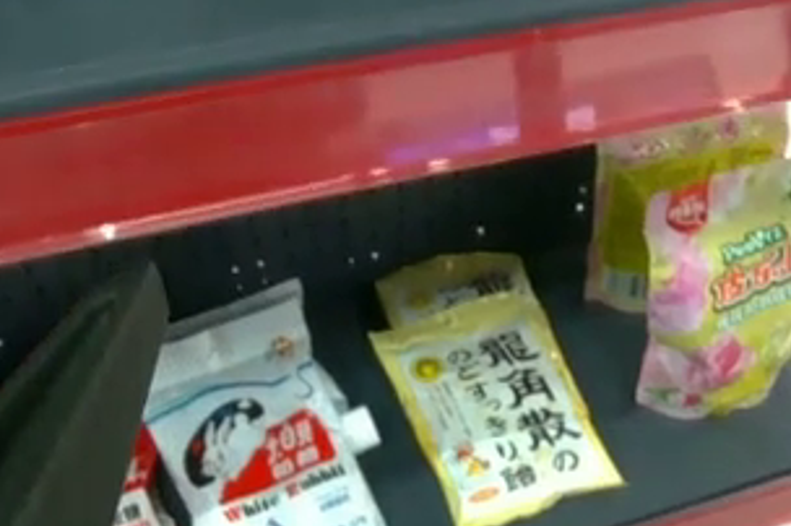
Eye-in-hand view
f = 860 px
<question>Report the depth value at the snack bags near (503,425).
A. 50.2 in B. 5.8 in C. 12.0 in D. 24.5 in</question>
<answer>D. 24.5 in</answer>
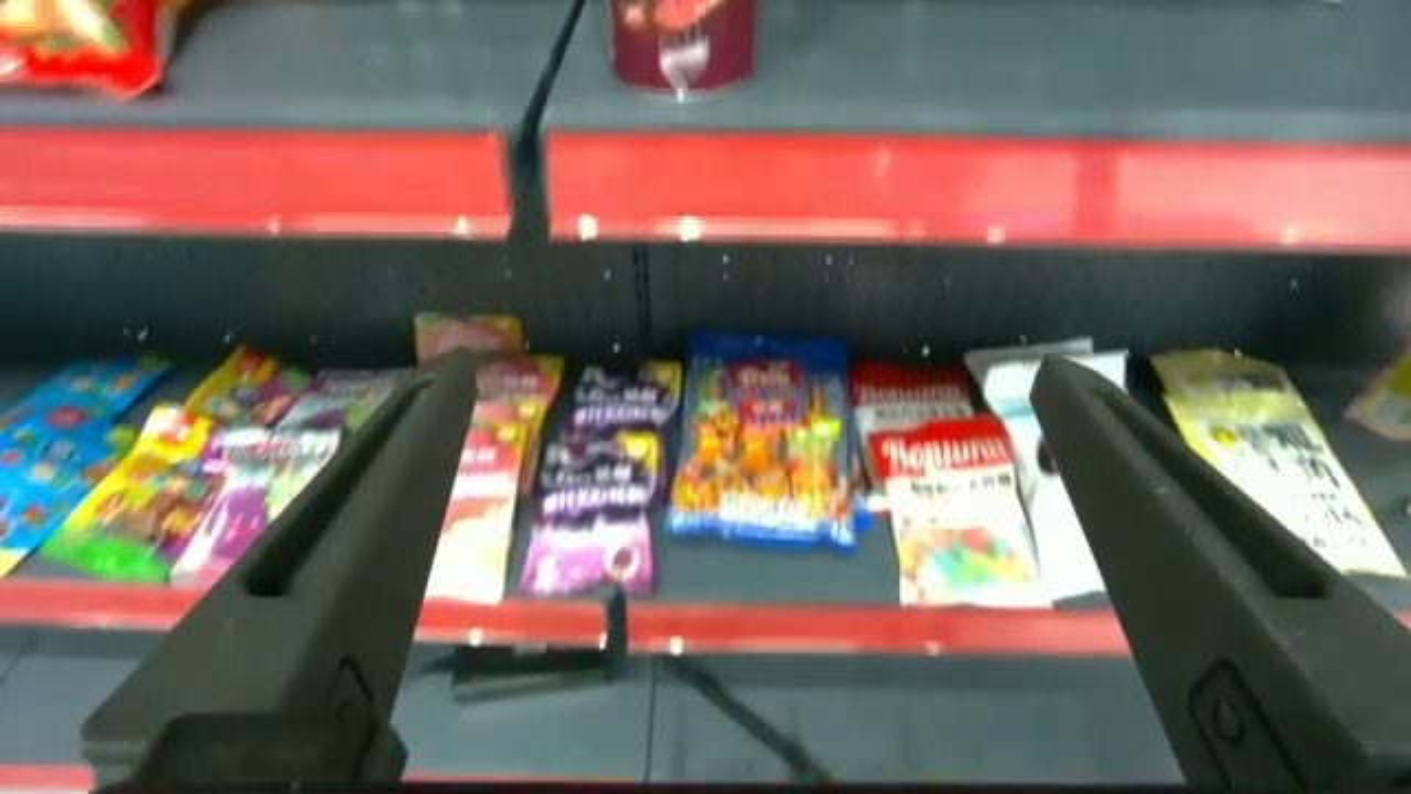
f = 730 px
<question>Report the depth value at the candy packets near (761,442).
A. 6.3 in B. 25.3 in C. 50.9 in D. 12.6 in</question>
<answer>B. 25.3 in</answer>
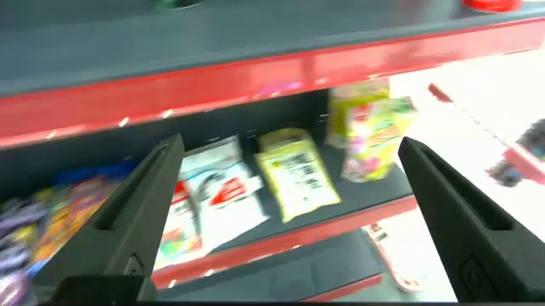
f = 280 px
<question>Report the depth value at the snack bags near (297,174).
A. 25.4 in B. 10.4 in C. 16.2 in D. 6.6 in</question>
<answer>A. 25.4 in</answer>
